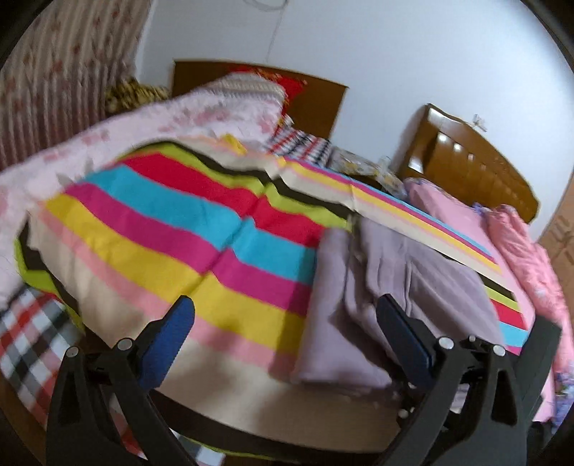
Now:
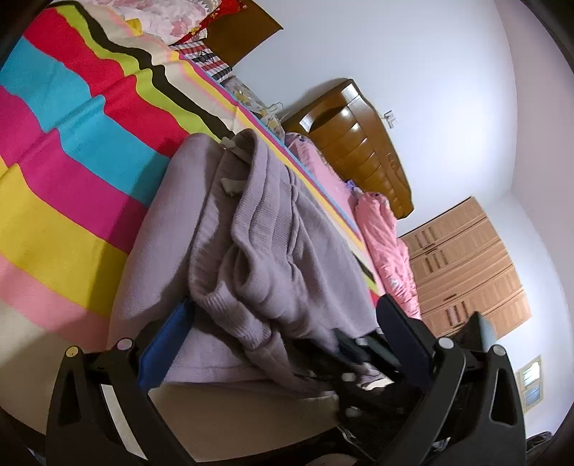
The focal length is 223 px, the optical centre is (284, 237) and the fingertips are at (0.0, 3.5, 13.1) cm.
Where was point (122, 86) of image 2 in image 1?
[260, 205]
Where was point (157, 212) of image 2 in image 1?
[318, 288]
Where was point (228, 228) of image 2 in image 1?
[364, 285]
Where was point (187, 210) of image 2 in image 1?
[337, 282]
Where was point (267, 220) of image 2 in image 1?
[388, 273]
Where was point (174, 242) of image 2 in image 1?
[331, 304]
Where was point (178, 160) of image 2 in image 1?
[323, 251]
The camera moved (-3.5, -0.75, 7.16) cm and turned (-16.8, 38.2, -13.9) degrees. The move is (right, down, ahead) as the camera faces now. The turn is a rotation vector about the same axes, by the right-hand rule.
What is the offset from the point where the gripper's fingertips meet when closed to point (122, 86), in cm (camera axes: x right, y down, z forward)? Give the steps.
Match in image 1: (260, 205)
Lens distortion: too large to triangulate
Estimated depth ≈ 13.9 cm
Right of the camera ≈ -16.3 cm
Down from the camera ≈ -15.2 cm
Offset = (right, down, depth) − fingertips = (-16.3, -15.2, 13.9) − (0.0, 3.5, 13.1) = (-16.3, -18.7, 0.8) cm
Between the fingers? no
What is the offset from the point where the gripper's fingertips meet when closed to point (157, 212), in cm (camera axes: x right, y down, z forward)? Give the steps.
Match in image 1: (318, 288)
Lens distortion: too large to triangulate
Estimated depth ≈ 12.2 cm
Right of the camera ≈ -7.9 cm
Down from the camera ≈ -1.6 cm
Offset = (right, down, depth) − fingertips = (-7.9, -1.6, 12.2) − (0.0, 3.5, 13.1) = (-7.9, -5.1, -0.9) cm
Between the fingers? no
